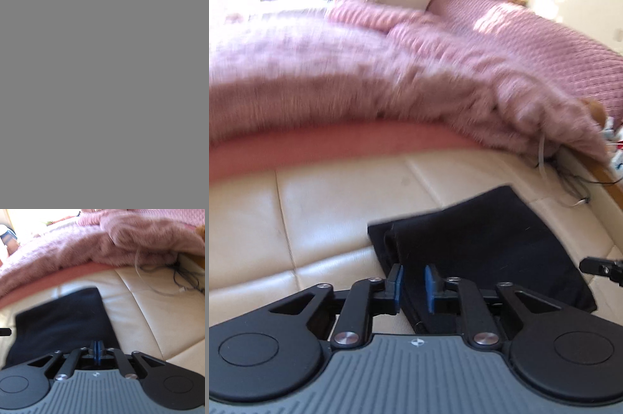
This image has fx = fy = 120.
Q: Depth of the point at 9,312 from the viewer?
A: ~0.349m
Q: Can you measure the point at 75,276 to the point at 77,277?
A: ~0.011m
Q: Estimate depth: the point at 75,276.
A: ~0.376m
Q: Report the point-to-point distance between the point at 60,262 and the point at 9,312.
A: ~0.281m
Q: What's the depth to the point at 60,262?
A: ~0.405m
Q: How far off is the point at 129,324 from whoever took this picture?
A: ~0.216m
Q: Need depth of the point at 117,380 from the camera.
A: ~0.054m
